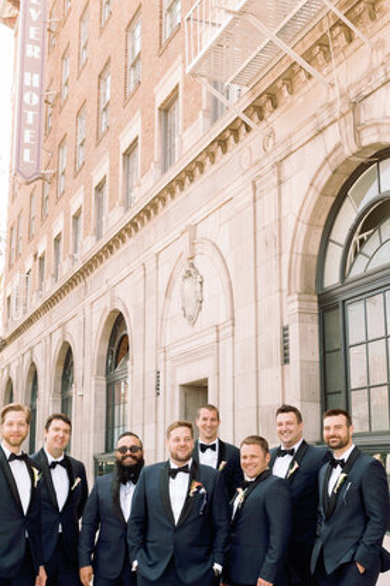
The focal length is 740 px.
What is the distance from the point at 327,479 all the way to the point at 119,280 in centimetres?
1449

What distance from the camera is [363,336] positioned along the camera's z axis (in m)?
10.1

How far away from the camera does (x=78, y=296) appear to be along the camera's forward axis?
76.4 ft

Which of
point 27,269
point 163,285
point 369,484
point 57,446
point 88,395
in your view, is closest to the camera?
point 369,484

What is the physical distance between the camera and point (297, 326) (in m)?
11.0

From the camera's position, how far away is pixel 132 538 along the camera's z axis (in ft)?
17.7

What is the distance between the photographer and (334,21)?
399 inches

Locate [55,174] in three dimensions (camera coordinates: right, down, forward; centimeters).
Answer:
(-534, -452, 2860)

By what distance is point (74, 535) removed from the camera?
6.08 m

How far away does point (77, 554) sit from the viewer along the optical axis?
6.06 m

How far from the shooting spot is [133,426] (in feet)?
57.7

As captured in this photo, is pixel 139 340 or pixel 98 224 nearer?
pixel 139 340

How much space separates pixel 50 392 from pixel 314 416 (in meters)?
17.1

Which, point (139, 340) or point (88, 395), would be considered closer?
point (139, 340)

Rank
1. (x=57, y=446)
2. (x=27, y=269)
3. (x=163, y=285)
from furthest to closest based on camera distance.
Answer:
(x=27, y=269) > (x=163, y=285) > (x=57, y=446)

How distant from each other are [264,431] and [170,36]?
10.3 meters

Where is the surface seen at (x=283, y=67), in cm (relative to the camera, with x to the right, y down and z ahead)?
(133, -339, 1141)

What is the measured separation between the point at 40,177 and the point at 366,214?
68.0 ft

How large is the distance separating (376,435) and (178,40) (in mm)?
10811

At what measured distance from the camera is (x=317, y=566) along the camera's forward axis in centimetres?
538

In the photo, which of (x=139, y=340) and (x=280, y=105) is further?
(x=139, y=340)

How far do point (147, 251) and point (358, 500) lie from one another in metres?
12.9

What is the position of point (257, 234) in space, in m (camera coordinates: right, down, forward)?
(1.04, -0.96, 12.34)
